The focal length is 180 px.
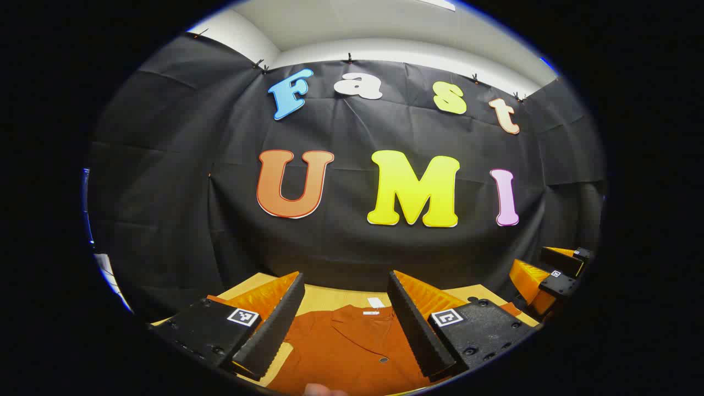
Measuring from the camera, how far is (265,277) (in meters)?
0.54

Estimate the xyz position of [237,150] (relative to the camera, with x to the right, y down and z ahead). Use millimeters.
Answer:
(-419, -212, 527)

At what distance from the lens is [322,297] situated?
45.0cm

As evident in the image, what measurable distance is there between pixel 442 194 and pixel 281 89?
2.391ft

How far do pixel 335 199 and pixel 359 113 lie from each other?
32.7 cm

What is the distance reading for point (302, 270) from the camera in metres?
0.54

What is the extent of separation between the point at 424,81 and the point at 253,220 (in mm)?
883

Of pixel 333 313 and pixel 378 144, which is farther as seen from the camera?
pixel 378 144

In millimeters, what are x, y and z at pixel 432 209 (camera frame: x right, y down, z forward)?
(258, 32, 518)

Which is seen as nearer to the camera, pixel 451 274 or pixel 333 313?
pixel 333 313

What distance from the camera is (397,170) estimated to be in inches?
20.30

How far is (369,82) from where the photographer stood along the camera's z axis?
0.50 m

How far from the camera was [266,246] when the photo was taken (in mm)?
550

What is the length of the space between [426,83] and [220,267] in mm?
1219

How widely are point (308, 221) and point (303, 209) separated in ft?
0.16

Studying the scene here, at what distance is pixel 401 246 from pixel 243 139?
0.70m

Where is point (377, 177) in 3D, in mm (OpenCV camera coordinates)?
(81, -82, 525)

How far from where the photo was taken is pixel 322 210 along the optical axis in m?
0.54

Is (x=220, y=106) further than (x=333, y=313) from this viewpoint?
Yes

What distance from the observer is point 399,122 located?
0.50m

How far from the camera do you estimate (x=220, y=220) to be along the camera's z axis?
0.55 m
